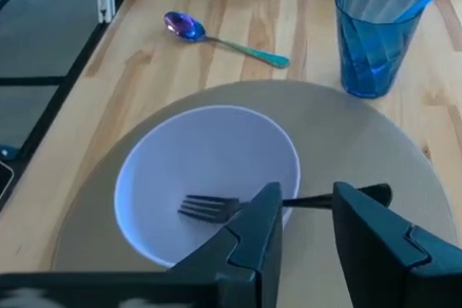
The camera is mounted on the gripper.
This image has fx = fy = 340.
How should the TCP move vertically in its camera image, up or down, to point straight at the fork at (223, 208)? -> down
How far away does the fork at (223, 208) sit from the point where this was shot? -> ~310 mm
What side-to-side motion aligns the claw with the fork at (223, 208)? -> left by 64 mm
